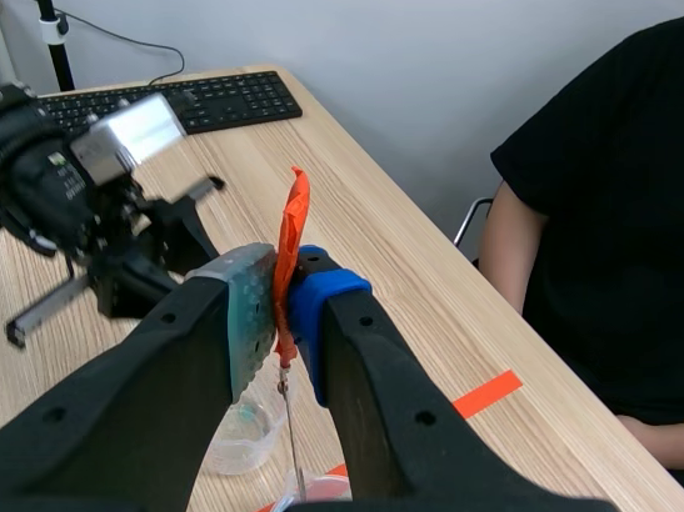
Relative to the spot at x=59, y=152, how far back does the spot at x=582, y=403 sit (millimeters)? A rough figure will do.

211 mm.

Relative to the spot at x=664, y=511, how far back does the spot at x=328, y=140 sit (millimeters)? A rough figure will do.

299 mm.

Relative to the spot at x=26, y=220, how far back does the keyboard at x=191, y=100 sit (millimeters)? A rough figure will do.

426 mm.

